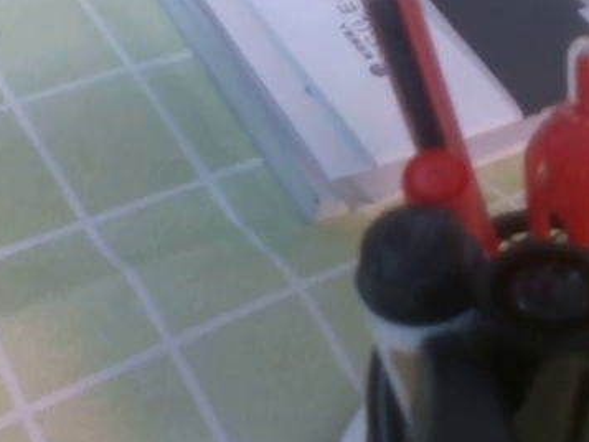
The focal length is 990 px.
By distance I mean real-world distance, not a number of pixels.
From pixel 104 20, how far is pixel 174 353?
0.407 feet

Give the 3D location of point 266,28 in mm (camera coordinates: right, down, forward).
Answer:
(-8, -58, 298)

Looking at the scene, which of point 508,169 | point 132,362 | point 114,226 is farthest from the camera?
point 508,169

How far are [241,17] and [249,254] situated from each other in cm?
7.4

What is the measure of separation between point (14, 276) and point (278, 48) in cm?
10.2

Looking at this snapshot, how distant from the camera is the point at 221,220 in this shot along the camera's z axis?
284mm

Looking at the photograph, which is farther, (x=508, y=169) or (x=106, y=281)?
(x=508, y=169)

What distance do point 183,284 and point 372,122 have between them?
0.070 m

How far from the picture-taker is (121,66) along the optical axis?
12.27 inches

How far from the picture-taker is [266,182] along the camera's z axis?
0.297 metres

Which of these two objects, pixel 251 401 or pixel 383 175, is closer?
pixel 251 401

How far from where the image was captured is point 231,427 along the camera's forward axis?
0.246 m

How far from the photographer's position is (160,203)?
0.283 m

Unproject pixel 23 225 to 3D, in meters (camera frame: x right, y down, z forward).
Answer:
(-0.074, 0.001, 0.268)

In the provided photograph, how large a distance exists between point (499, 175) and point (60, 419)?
0.158 m

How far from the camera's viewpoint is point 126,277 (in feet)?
0.869

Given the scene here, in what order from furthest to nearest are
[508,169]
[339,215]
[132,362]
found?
1. [508,169]
2. [339,215]
3. [132,362]

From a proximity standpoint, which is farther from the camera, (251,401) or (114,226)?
(114,226)

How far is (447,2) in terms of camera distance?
0.323 meters

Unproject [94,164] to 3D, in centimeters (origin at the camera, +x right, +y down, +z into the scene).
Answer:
(-5.8, -1.7, 28.6)

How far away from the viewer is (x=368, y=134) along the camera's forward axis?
0.279m

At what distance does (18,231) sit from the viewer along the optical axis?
0.874ft
